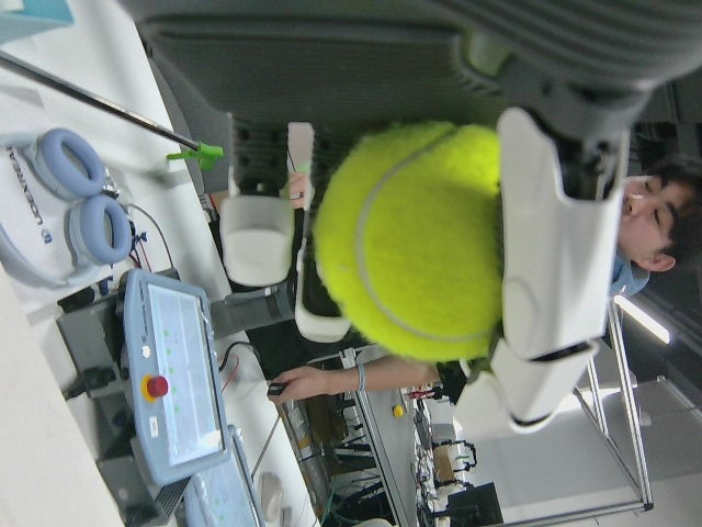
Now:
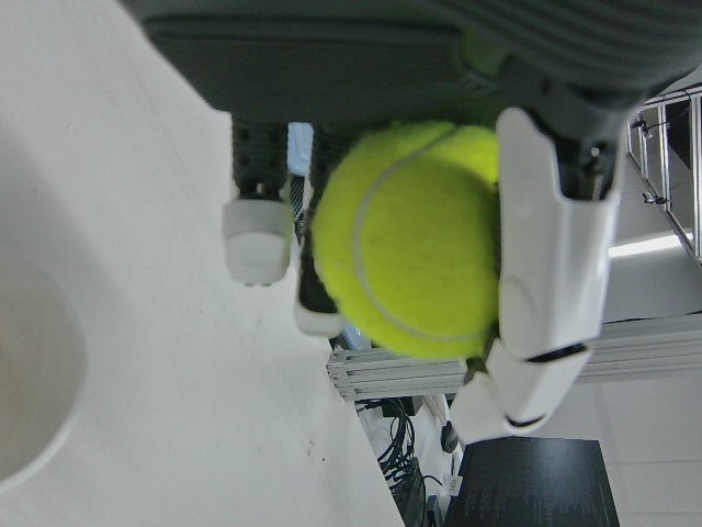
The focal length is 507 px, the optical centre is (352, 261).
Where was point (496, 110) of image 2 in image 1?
on the gripper
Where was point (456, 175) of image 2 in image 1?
moved
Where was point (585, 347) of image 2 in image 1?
on the gripper
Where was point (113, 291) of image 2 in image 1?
out of view
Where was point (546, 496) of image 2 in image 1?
out of view
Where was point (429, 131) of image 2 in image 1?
moved
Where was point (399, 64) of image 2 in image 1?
on the gripper
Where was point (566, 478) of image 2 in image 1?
out of view
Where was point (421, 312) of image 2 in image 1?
moved
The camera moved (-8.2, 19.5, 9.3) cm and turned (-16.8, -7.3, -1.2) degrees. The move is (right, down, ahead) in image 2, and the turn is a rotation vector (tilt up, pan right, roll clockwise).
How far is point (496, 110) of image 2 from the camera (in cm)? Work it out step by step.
In image 1: it moves with the camera, so can't triangulate
Estimated depth: about 9.9 cm
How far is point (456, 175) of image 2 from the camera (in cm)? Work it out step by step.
In image 1: it moved, so can't triangulate
Estimated depth: about 10.1 cm
